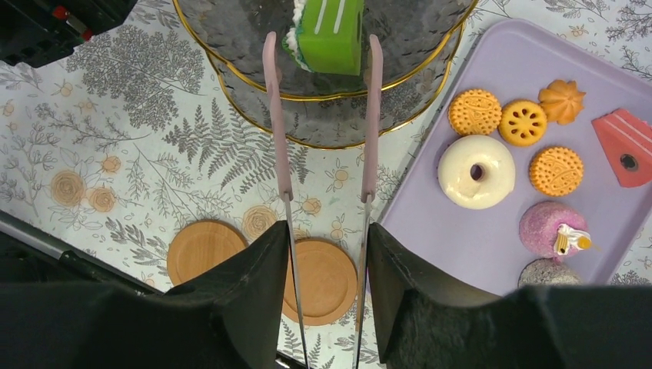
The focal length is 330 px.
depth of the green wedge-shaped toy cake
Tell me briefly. 0.177 m.
